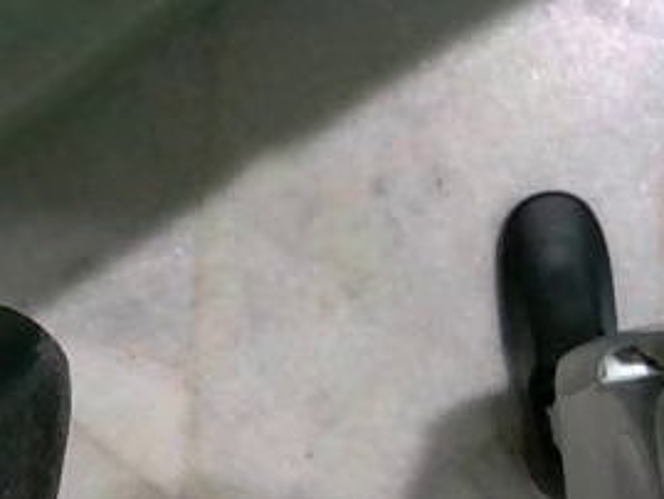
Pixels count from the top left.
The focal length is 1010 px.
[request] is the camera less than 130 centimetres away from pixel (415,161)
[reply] yes
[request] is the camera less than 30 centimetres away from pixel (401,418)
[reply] no
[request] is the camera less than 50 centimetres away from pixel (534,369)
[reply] no
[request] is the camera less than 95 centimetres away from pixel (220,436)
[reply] yes
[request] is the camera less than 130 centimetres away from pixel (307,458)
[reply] yes
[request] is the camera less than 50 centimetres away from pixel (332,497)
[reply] no
